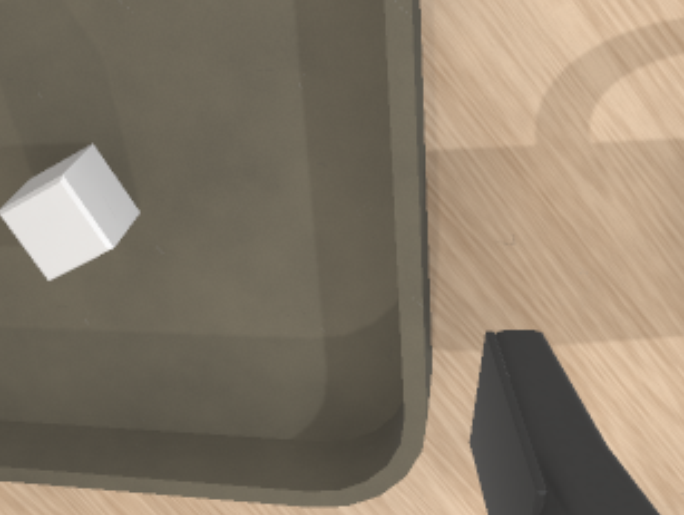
camera proximity the tray at pixel (61, 36) vs point (611, 507) - Point (611, 507)
camera proximity point (558, 12) vs point (656, 357) - Point (558, 12)
camera depth of the block at pixel (70, 212) - 31 centimeters
range to point (598, 377) - 35 centimeters
camera depth of point (680, 351) - 34 centimeters
point (665, 273) distance from viewpoint - 32 centimeters
point (72, 34) depth estimate - 31 centimeters
real distance point (558, 12) to the block at pixel (70, 212) - 16 centimeters
